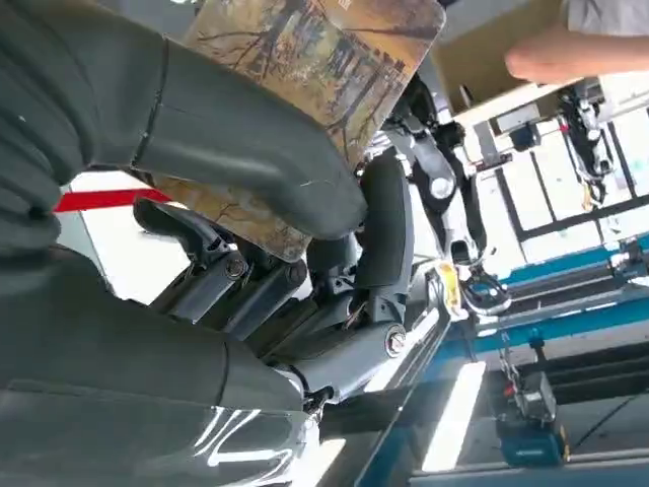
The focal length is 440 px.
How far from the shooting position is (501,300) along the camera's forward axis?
2001 mm

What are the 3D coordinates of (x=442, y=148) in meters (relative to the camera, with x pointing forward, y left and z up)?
(1.906, -0.525, 0.420)

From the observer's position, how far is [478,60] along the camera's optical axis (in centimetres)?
278.6

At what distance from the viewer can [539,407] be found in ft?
6.420

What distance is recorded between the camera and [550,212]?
7.790m

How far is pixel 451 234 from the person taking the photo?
1779 millimetres

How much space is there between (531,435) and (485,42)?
2343mm

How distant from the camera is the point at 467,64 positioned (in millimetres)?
2814

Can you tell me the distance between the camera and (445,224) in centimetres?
179.6

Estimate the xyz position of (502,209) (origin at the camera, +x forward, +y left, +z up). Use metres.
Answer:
(8.194, -3.439, 0.659)

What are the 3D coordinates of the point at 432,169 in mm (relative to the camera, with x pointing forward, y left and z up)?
(1760, -442, 300)

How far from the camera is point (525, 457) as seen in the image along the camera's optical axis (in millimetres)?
1976

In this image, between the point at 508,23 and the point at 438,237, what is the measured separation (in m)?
1.690

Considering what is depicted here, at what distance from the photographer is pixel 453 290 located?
2073 mm
